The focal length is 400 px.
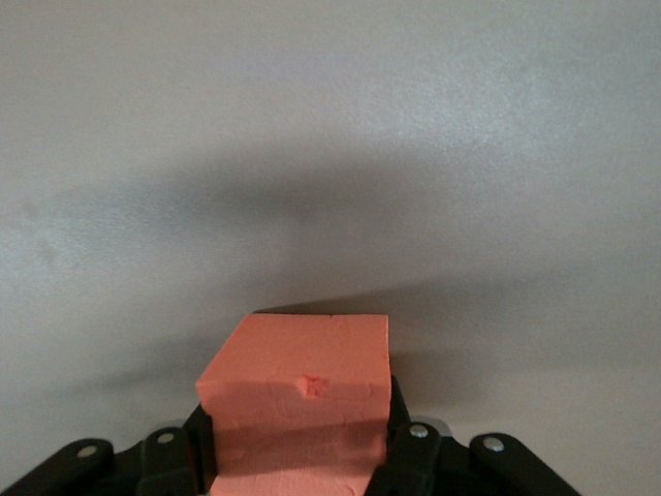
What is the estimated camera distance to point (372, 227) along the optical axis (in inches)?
6.50

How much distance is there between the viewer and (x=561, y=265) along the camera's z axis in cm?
15.9

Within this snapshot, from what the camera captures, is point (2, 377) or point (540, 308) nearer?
point (540, 308)

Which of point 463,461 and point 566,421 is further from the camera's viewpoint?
point 566,421

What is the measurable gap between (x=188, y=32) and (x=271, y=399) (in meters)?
0.142

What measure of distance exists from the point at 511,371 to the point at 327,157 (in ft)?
0.393

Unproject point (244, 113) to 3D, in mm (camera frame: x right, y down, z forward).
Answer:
(-36, -55, 161)

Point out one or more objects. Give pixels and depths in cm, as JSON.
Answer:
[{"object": "orange block", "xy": [300, 379], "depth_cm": 12.2}]

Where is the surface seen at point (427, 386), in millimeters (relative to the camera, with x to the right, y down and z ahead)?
(42, 61, 177)

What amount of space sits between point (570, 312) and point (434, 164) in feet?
0.272

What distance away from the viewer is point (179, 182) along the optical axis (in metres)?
0.170

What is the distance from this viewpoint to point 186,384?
0.191 m

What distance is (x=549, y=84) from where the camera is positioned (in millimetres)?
146

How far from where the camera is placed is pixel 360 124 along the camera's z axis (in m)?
0.157

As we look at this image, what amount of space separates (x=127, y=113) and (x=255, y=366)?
11.9cm

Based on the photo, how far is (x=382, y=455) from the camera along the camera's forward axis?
12.5 centimetres

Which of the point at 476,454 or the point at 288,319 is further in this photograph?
the point at 288,319

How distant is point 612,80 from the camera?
0.472 ft
